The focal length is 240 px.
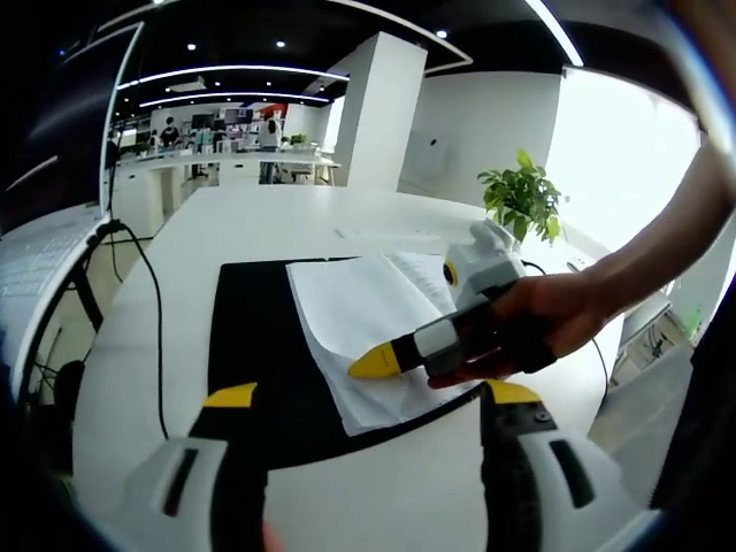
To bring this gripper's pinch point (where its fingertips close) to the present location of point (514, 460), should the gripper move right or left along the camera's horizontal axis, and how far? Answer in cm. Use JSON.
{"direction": "right", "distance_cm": 3.8}

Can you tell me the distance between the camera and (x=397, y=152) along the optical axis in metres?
2.843

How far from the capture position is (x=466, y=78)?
7.975 feet

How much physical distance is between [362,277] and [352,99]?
306.5cm

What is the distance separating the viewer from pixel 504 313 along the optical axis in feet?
0.590

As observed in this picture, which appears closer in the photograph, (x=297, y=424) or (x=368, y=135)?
(x=297, y=424)

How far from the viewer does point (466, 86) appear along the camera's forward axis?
246.9 centimetres

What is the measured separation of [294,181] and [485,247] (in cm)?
439.0

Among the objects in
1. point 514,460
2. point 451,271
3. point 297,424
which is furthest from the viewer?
point 451,271

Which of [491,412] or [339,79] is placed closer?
[491,412]

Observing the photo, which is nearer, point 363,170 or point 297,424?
point 297,424

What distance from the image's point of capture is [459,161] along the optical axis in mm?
2814

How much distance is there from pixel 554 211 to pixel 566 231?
1.607m

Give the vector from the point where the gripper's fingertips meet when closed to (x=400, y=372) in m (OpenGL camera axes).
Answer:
(0.022, -0.026, -0.087)

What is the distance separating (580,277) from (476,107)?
341.4 centimetres

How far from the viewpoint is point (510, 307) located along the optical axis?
0.178m

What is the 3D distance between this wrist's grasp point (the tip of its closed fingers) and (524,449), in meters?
0.081

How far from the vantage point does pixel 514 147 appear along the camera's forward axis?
2.133 metres

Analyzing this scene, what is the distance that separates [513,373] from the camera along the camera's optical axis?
0.593 feet

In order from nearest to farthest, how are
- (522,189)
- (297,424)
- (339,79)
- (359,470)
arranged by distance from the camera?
1. (359,470)
2. (297,424)
3. (522,189)
4. (339,79)

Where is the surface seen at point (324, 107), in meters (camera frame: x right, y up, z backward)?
(-1.357, 4.899, -5.734)

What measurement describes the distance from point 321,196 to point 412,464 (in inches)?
34.00

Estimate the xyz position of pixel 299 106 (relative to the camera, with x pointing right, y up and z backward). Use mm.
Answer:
(-2051, 4837, -5467)

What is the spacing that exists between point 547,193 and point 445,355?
0.928 metres

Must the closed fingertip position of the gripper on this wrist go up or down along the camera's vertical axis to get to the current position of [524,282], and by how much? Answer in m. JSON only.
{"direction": "up", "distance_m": 0.053}

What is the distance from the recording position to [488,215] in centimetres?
132.3

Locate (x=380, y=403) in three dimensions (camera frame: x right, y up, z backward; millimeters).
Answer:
(8, -118, -203)
